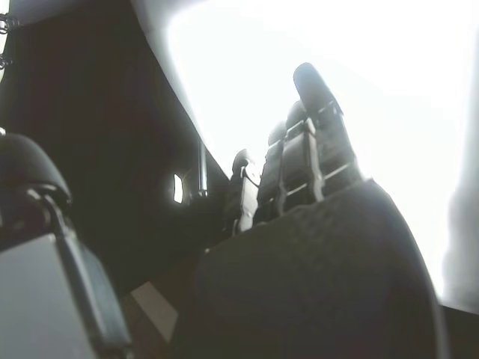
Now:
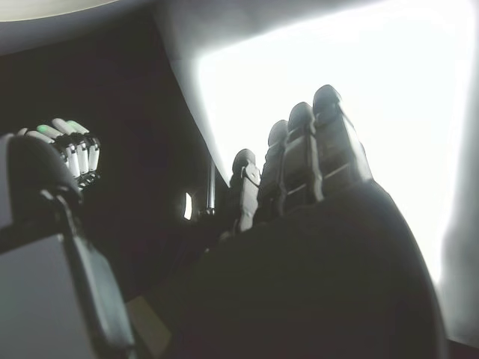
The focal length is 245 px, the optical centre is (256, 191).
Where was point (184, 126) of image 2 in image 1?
[170, 106]
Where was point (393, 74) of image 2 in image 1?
[382, 18]
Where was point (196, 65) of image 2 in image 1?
[171, 35]
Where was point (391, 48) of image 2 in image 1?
out of view
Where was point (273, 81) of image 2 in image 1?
[253, 43]
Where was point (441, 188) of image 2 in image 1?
[441, 147]
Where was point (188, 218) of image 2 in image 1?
[179, 201]
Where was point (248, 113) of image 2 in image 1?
[231, 83]
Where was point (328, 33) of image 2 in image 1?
out of view
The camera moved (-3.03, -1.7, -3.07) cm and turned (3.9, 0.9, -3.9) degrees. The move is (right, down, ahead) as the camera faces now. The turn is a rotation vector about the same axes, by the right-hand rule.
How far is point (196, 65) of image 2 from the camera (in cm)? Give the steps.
Match in image 1: (171, 35)
Lens distortion: small
Corrected for the turn = (171, 35) rotated by (-3.9, -0.9, 3.9) degrees = (180, 52)
Shift in x = 180 − 196 = -16 px
Pixels from centre = 180 − 256 = -76 px
Depth = (focal length × move right − pixels from centre × move ahead) / shift = (245 × (-3.03) − (-76) × (-3.07)) / (-16) = (-742.35 − 233.32) / (-16) = -975.67 / (-16) = 61.0 cm
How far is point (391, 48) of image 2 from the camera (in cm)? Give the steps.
Match in image 1: out of view, so can't triangulate
Estimated depth ≈ 33.8 cm
